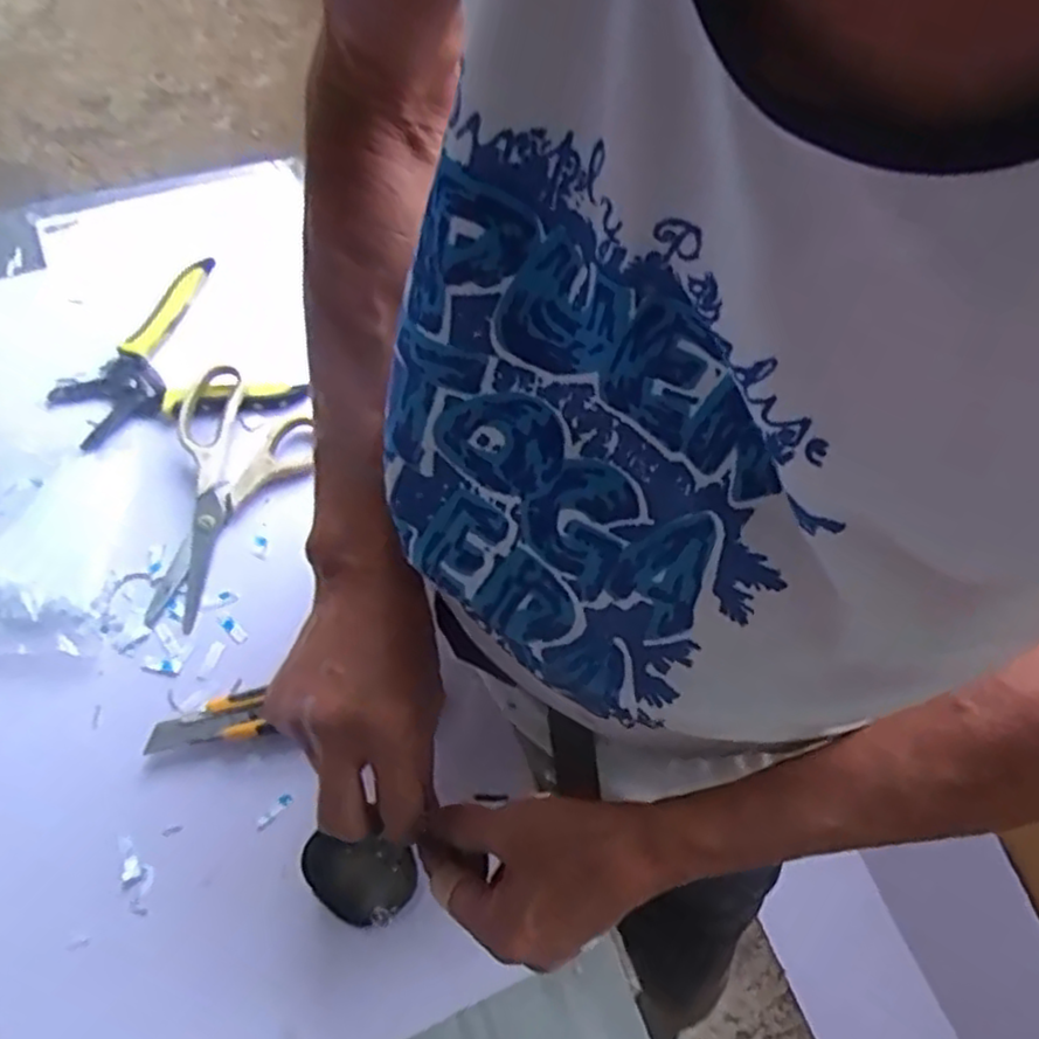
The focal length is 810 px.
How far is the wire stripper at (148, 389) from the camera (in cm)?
59.2
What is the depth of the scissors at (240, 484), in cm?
55.3
